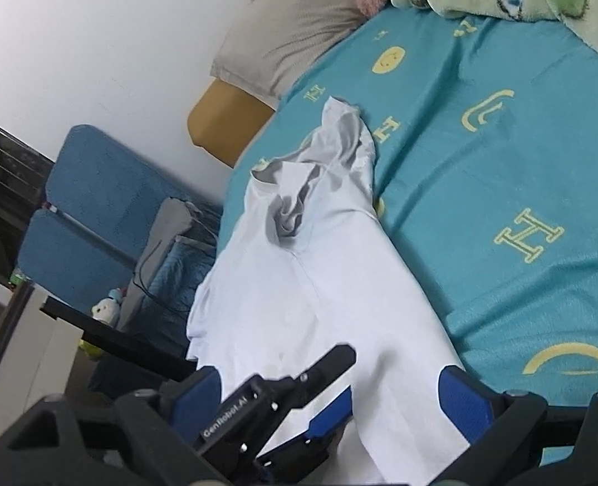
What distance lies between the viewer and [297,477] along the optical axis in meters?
0.297

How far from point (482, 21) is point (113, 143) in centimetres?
126.4

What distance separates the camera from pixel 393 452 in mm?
254

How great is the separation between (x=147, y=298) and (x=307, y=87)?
29.64 inches

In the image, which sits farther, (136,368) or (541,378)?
(136,368)

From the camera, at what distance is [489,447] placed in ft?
0.211

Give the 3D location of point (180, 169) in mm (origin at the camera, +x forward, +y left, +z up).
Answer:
(1446, 428, 268)

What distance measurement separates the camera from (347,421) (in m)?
0.315

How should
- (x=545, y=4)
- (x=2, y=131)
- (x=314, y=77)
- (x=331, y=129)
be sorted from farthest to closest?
(x=2, y=131)
(x=314, y=77)
(x=331, y=129)
(x=545, y=4)

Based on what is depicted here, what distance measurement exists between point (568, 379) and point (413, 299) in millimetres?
142

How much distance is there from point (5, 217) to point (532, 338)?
205.1 cm

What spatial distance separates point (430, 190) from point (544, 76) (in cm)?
18.2

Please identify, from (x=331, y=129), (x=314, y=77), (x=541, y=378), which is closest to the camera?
(x=541, y=378)

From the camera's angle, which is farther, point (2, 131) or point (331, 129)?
point (2, 131)

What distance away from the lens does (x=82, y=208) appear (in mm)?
1445

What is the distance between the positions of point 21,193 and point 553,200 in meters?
1.909

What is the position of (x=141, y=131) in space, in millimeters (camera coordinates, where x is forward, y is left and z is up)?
(1352, 554, 396)

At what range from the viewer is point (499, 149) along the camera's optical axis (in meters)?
0.370

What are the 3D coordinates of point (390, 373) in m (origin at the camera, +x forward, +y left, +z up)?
(0.294, -0.067, -0.097)

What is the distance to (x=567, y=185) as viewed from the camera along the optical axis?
0.288 m

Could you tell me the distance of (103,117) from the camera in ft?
4.280

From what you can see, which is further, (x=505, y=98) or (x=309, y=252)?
(x=309, y=252)

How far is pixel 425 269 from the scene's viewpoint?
1.165ft
